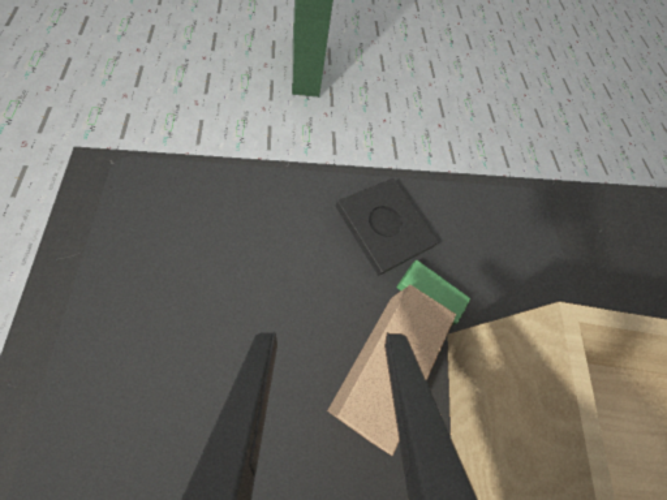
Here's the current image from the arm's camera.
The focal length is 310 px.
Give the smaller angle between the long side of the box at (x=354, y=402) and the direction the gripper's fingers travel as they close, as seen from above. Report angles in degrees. 58
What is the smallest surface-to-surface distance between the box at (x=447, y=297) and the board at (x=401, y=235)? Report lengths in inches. 0.2
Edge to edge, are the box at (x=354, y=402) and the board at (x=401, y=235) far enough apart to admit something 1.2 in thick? No
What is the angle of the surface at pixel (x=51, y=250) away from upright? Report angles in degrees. 90
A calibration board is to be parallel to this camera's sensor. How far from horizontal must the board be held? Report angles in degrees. 25
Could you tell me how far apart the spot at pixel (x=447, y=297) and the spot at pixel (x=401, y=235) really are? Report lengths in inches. 2.4
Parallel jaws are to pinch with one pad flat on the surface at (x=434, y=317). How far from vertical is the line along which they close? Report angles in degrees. 0
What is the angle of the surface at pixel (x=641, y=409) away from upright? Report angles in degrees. 90
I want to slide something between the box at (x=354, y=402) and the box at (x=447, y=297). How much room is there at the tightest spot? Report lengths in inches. 0.3
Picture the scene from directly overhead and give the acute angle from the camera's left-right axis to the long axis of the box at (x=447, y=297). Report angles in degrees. 36
